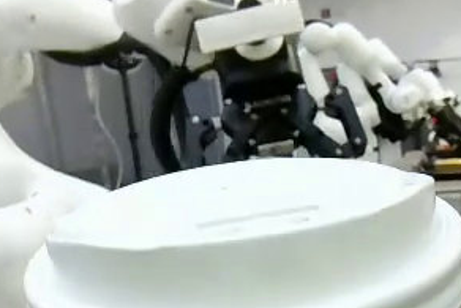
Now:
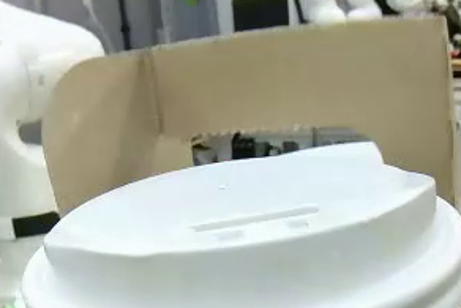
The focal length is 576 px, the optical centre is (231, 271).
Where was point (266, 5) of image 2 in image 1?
hidden
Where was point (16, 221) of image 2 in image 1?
out of view
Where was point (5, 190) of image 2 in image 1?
out of view
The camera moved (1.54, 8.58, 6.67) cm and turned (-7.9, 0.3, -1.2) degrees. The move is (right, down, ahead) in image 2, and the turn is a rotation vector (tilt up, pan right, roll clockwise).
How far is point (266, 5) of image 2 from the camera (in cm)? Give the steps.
Match in image 1: hidden, so can't triangulate
Depth ≈ 267.8 cm
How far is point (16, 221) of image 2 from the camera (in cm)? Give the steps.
Match in image 1: out of view, so can't triangulate
Depth ≈ 63.7 cm
